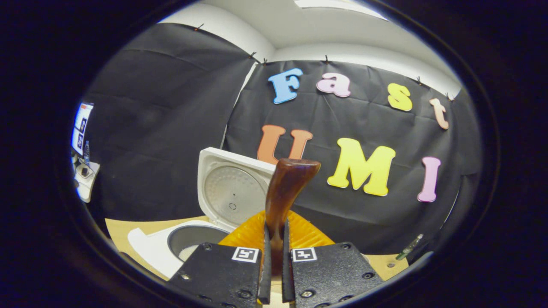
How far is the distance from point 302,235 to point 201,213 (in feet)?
3.19

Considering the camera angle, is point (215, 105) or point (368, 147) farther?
point (215, 105)

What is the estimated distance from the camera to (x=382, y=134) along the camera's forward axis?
1.884 feet

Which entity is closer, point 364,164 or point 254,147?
point 364,164

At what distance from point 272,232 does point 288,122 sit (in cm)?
75.6

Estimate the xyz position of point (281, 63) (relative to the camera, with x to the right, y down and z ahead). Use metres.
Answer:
(0.051, -0.874, 0.872)

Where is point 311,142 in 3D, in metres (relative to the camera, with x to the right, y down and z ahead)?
(0.195, -0.091, 0.721)

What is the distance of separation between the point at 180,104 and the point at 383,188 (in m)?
1.23

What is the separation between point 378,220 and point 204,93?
51.07 inches

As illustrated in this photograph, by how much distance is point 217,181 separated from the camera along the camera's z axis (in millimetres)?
275

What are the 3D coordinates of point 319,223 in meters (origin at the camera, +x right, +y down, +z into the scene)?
(0.227, 0.388, 0.601)

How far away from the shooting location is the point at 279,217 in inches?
3.68

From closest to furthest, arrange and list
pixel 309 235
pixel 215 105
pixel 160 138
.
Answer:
pixel 309 235 → pixel 160 138 → pixel 215 105

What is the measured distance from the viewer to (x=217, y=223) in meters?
0.29

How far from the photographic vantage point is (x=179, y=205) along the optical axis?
26.55 inches

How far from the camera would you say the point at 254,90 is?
2.910 feet

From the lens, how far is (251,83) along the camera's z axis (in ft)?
2.97

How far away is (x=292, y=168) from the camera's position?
0.269 feet

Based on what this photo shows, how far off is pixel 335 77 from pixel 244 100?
2.191ft

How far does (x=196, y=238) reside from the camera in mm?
247

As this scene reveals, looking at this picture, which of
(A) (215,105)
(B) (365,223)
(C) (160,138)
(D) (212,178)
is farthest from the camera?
(A) (215,105)

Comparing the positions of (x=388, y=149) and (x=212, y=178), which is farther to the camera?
(x=388, y=149)

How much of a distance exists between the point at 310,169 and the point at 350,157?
2.164 ft
